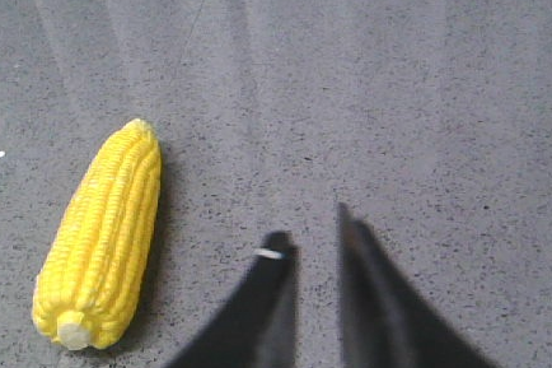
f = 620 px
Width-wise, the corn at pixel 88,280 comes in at 5 centimeters.
